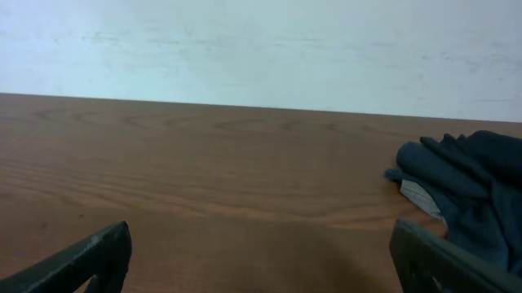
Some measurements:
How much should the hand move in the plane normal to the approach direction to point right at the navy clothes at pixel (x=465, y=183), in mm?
It's 248 mm to the right and 102 mm down in the gripper's frame.
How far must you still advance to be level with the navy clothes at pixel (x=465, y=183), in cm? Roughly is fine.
20 cm in the pointing direction.
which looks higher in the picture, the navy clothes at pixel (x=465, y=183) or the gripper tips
The navy clothes at pixel (x=465, y=183) is higher in the picture.
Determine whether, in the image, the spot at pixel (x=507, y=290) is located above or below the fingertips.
In the image, the spot at pixel (x=507, y=290) is below the fingertips.
